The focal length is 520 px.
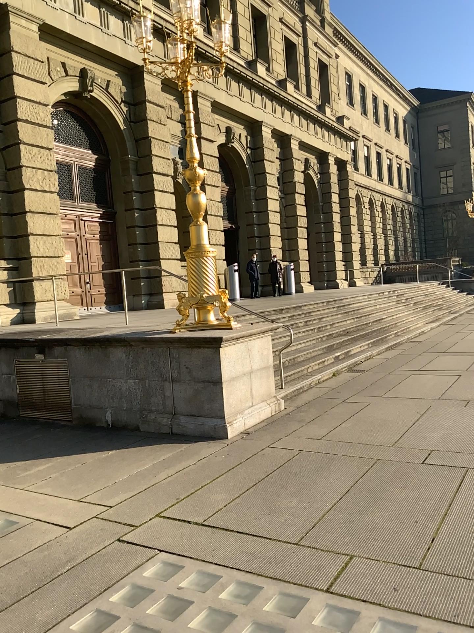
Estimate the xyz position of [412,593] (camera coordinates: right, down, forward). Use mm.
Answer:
(882, 1417, 2623)

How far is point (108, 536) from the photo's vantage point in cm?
351

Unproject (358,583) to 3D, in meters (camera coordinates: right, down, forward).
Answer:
(0.64, 1.43, 2.75)

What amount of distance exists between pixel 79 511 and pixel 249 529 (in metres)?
1.35

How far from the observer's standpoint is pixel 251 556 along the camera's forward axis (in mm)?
3104

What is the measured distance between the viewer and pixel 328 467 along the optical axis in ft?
14.5

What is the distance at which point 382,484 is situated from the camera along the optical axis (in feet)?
13.1

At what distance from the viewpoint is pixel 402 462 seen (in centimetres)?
438

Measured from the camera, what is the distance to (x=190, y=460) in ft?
16.2

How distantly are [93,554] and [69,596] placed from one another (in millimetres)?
448

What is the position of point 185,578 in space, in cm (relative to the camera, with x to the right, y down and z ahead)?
(-28, 151, 294)

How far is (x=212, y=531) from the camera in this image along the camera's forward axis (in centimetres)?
346

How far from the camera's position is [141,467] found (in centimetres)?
486

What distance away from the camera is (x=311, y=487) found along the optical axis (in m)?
4.05
